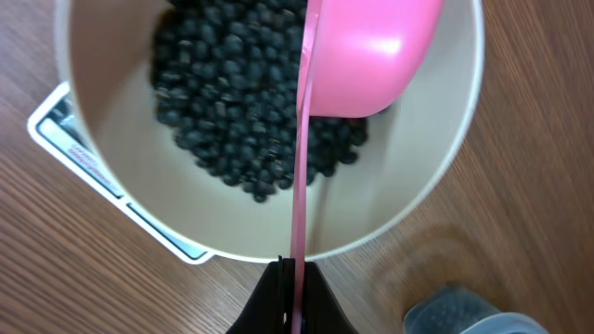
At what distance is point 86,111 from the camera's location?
11.6cm

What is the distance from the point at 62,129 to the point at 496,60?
320 millimetres

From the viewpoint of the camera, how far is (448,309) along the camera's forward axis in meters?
0.274

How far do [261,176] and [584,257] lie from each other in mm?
370

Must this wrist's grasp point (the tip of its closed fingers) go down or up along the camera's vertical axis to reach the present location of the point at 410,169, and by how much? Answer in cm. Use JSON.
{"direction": "up", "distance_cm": 3.3}

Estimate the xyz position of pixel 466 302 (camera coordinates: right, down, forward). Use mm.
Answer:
(157, 124, 271)

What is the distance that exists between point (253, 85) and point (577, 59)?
0.901 ft

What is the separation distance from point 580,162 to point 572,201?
41 mm

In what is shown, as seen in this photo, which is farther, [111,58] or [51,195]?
[51,195]

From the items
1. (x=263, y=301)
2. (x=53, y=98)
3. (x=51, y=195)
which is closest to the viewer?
(x=263, y=301)

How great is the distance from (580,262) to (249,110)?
1.282 feet

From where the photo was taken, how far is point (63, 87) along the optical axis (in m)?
0.183

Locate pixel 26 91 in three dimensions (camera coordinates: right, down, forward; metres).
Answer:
(-0.178, -0.050, 0.198)

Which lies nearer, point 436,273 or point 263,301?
point 263,301

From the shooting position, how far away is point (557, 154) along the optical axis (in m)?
0.274

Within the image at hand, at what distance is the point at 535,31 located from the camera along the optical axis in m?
0.236

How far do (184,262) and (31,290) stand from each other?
0.403 feet

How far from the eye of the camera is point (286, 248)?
15.2 centimetres

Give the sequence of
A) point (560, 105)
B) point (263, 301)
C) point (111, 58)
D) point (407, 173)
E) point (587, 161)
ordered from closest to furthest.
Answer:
point (263, 301)
point (111, 58)
point (407, 173)
point (560, 105)
point (587, 161)

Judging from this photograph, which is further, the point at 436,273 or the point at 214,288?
the point at 436,273

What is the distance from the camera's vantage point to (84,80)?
115 millimetres

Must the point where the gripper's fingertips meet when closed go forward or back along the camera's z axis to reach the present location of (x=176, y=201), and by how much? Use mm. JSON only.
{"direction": "forward", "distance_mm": 51}

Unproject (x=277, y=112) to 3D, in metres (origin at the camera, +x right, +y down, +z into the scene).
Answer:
(-0.009, -0.030, 0.168)

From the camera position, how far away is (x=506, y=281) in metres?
0.315

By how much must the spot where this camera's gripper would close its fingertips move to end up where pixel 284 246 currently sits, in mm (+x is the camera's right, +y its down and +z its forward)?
(-5, 6, 57)

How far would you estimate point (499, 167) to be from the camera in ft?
0.887

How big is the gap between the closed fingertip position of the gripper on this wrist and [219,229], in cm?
6.7
